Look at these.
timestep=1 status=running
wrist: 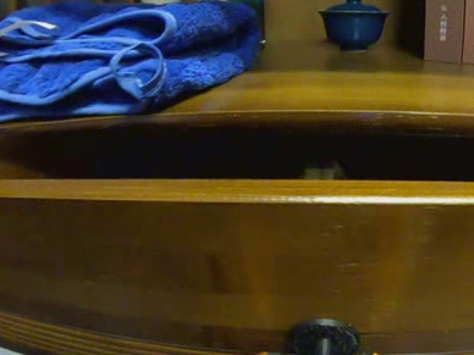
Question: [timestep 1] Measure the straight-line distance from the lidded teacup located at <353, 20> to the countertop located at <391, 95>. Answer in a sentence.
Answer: The countertop located at <391, 95> lies at a distance from the lidded teacup located at <353, 20> of about 7.8 inches.

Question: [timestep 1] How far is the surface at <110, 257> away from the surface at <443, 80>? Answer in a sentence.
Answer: Measured point to point, the surface at <110, 257> and the surface at <443, 80> are 8.9 inches apart.

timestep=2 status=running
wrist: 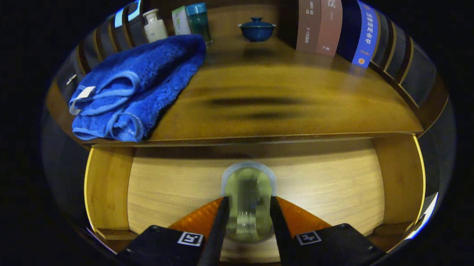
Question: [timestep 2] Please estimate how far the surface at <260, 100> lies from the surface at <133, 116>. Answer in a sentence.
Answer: From the surface at <260, 100> to the surface at <133, 116> it is 4.1 inches.

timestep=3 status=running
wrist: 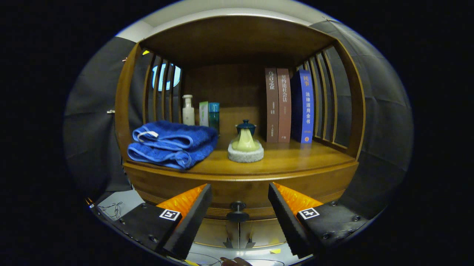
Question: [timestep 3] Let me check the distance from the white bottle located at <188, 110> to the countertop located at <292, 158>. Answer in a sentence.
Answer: The white bottle located at <188, 110> and the countertop located at <292, 158> sit about 14.5 inches from each other.

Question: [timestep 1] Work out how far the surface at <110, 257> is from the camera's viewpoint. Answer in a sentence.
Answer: From where the picture was taken, the surface at <110, 257> is about 5.3 inches away.

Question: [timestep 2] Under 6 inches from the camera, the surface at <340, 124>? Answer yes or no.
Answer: yes

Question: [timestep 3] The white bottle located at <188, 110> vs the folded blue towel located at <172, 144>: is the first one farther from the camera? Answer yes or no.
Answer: yes

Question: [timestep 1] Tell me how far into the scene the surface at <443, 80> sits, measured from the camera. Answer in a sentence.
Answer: From where the picture was taken, the surface at <443, 80> is about 9.0 inches away.

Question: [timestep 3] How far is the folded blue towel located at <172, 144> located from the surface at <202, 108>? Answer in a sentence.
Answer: distance from the folded blue towel located at <172, 144> to the surface at <202, 108> is roughly 9.6 inches

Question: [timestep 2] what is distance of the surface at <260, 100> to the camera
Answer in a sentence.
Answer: The camera is separated from the surface at <260, 100> by 4.6 inches.

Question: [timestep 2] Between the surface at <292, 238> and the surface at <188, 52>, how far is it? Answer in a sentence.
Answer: distance from the surface at <188, 52> to the surface at <292, 238> is roughly 8.8 inches

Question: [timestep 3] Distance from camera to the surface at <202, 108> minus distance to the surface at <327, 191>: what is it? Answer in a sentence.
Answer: The surface at <202, 108> is farther from the camera than the surface at <327, 191> by 9.0 inches.

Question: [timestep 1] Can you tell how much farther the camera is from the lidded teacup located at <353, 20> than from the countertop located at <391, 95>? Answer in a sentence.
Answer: The depth of the lidded teacup located at <353, 20> minus the depth of the countertop located at <391, 95> comes out to 6.0 inches.

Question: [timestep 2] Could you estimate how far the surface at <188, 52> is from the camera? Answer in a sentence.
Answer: The surface at <188, 52> is at a depth of 5.6 inches.

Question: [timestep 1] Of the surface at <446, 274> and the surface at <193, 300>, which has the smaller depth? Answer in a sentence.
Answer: Of the surface at <446, 274> and the surface at <193, 300>, nearest the camera position is the surface at <446, 274>.

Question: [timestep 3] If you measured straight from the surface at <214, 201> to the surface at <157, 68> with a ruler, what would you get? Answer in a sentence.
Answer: A straight line from the surface at <214, 201> to the surface at <157, 68> would be 18.0 inches long.

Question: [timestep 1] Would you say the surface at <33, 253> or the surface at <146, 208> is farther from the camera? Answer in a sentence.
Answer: Of the surface at <33, 253> and the surface at <146, 208>, the more distant from the viewpoint is the surface at <33, 253>.

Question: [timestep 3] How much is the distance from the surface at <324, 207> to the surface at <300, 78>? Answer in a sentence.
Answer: From the surface at <324, 207> to the surface at <300, 78> it is 14.7 inches.

